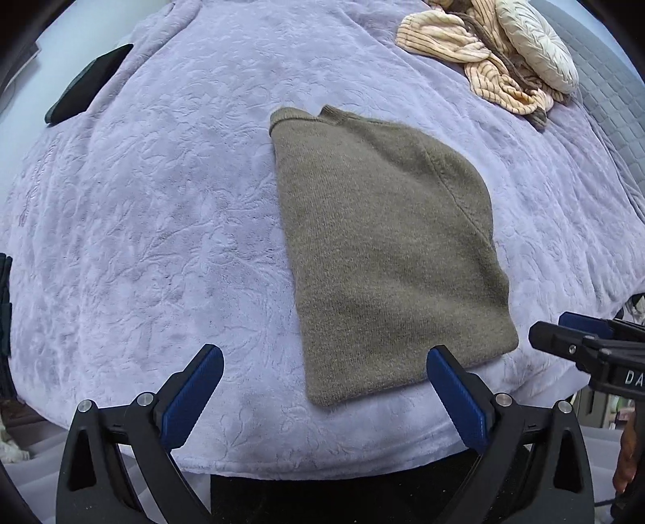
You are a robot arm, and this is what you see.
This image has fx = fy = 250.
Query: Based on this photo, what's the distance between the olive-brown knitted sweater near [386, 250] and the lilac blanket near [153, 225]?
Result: 238 millimetres
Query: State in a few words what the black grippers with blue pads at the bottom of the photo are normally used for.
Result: grasping and holding objects
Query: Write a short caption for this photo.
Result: Robot grippers facing folded clothing on a bed
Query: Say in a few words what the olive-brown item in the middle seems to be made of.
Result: soft knitted fabric
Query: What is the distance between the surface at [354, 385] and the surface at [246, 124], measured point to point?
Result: 314 millimetres
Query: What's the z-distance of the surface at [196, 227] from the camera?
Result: 227 millimetres
